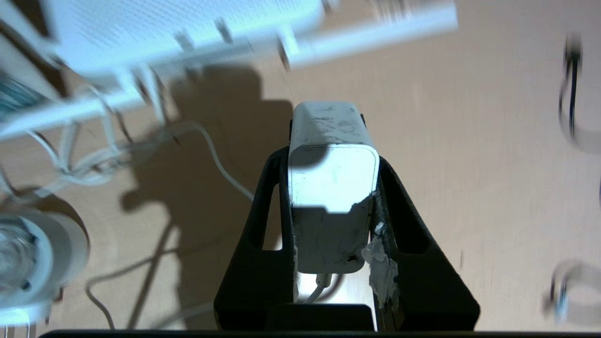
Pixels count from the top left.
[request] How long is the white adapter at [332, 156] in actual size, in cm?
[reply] around 7.0 centimetres
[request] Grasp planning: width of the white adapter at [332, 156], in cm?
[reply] around 3.0 centimetres
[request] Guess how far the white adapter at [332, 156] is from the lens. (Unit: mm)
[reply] around 101 millimetres
